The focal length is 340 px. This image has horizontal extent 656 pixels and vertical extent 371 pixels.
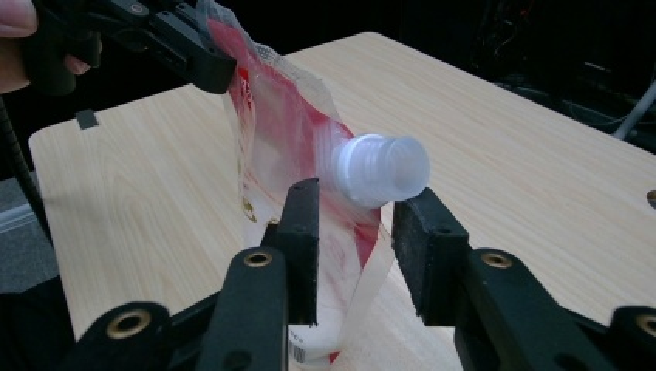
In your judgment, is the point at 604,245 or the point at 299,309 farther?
the point at 604,245

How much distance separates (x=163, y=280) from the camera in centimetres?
27.9

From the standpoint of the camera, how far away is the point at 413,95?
19.69 inches

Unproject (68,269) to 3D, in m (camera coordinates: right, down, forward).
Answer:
(-0.221, 0.072, 0.284)

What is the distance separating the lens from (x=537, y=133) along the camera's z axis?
0.439 meters

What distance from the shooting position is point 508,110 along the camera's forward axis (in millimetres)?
476

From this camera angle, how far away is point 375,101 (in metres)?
0.487

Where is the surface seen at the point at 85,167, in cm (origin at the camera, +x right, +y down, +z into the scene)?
(-27.1, -2.0, 37.5)

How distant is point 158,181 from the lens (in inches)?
14.21

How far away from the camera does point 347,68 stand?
0.558 metres

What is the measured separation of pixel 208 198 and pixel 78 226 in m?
0.120

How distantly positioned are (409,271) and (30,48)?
26.1 centimetres

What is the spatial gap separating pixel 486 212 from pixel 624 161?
8.39 inches

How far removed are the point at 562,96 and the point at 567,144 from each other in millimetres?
1552

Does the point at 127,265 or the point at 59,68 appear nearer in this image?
the point at 59,68

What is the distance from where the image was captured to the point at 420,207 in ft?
0.276

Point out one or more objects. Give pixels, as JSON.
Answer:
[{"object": "white screw cap", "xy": [382, 167]}]

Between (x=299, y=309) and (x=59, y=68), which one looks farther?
(x=59, y=68)
